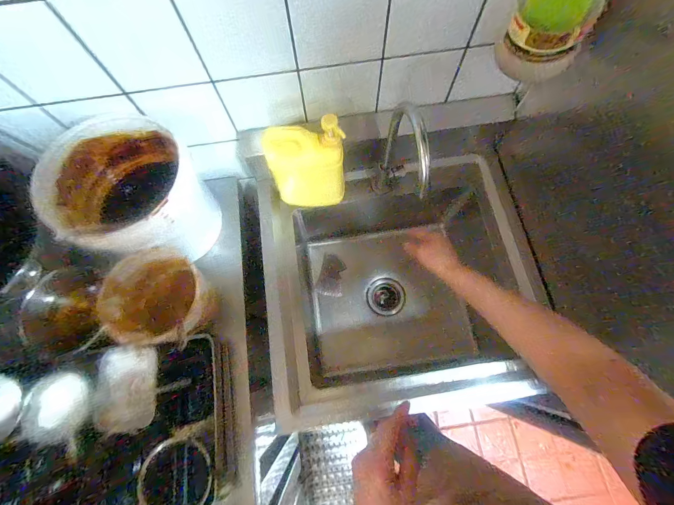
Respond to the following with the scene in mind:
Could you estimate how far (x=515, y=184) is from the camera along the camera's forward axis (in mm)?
718

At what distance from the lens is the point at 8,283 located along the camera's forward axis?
566 mm

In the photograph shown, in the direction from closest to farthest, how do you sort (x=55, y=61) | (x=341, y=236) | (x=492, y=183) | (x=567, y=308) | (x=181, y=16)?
(x=181, y=16) → (x=55, y=61) → (x=567, y=308) → (x=492, y=183) → (x=341, y=236)

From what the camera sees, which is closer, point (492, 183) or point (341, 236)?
point (492, 183)

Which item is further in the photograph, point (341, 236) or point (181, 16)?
point (341, 236)

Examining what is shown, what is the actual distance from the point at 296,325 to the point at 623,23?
75.1 centimetres

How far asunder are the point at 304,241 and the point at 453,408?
1020 mm

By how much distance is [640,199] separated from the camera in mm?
510

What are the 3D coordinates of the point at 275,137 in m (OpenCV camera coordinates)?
(-0.112, -0.209, 0.551)

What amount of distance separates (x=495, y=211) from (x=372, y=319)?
0.447 m

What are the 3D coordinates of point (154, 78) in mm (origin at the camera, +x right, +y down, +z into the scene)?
(-318, -303, 528)

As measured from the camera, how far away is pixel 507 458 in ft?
4.092

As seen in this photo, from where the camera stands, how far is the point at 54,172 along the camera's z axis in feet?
1.772

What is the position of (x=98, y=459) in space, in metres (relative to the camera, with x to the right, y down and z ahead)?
(-0.415, 0.361, 0.529)

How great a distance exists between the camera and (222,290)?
2.249 ft

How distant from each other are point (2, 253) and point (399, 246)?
2.837ft

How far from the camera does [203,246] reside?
69.6 centimetres

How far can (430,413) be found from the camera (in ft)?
4.254

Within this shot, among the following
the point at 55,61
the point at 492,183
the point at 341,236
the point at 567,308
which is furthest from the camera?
the point at 341,236

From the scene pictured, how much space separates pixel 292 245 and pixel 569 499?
145.8 cm

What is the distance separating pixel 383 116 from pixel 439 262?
1.372ft

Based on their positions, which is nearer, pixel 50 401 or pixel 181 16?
pixel 181 16

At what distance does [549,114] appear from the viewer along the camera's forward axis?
2.018 feet
